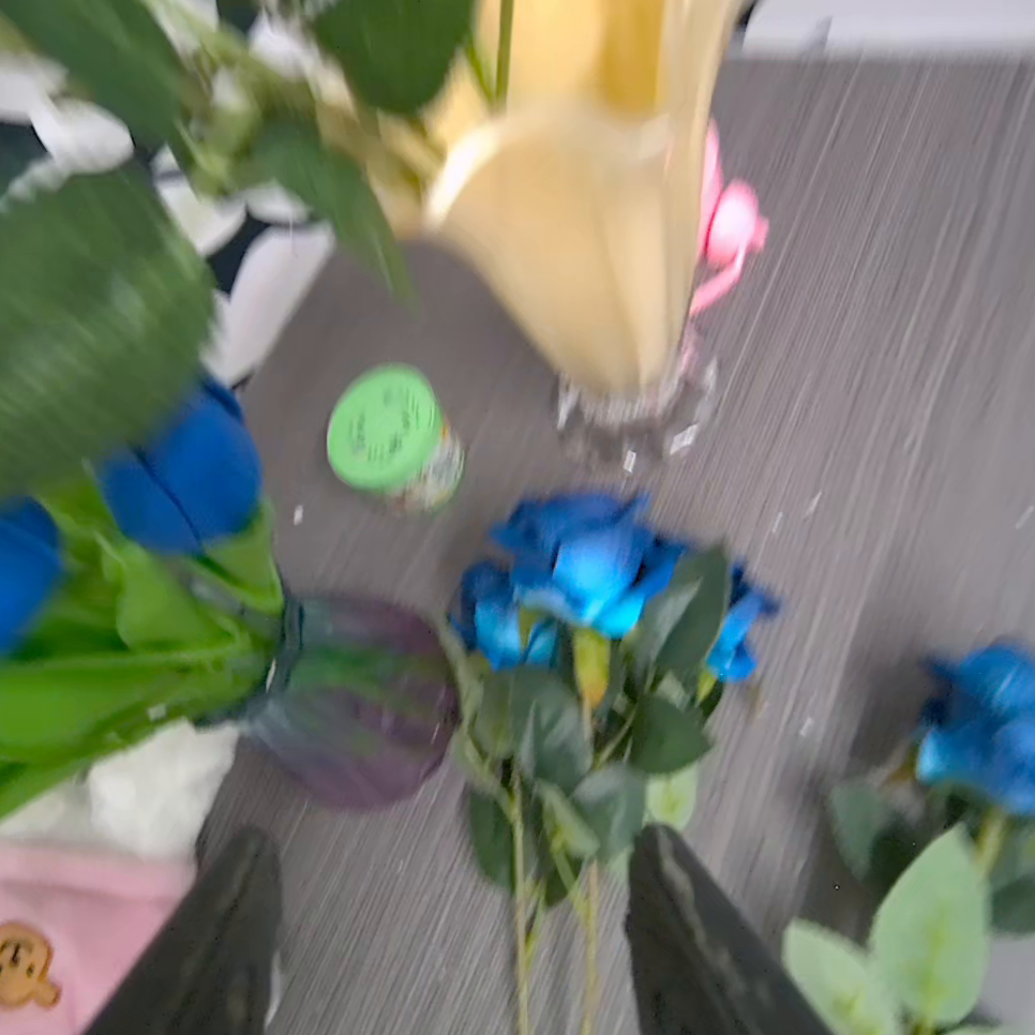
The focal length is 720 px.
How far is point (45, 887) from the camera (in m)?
0.325
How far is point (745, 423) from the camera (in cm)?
37.4
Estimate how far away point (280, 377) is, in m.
0.532
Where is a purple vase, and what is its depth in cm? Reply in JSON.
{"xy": [358, 703], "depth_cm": 30.4}
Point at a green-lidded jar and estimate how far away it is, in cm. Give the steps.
Position in the image: (390, 424)
Edge pixels: (356, 378), (424, 511)
Size in pixels = √((424 − 356)² + (511 − 378)²) = 149 px
Physical size ≈ 8.2 cm
Distance = focal length × physical size ÷ size in pixels = 720 × 8.2 ÷ 149 = 39.6 cm
